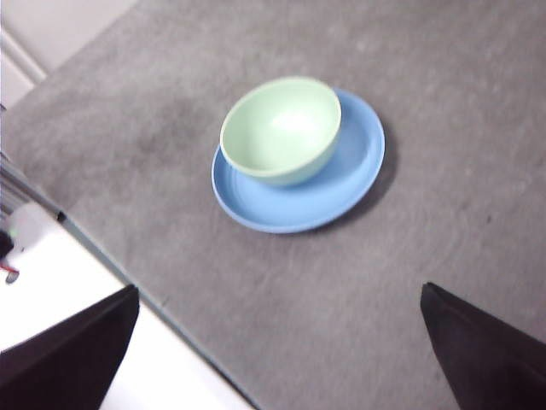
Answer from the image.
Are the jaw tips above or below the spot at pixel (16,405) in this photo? above
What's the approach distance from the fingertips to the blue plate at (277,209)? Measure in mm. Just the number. 286
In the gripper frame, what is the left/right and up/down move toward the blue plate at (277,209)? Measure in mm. 3 left, 86 down
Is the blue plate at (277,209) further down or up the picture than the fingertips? up
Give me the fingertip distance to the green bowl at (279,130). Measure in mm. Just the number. 366
